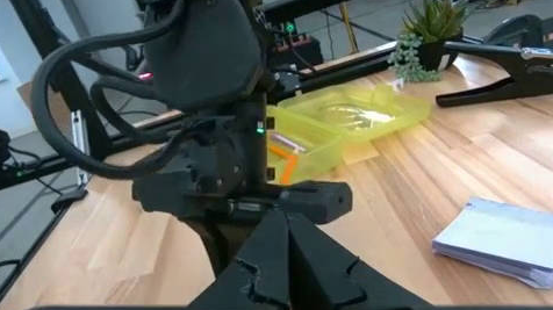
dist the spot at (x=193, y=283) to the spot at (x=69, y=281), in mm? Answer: About 166 mm
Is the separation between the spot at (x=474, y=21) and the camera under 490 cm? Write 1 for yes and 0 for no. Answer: 1
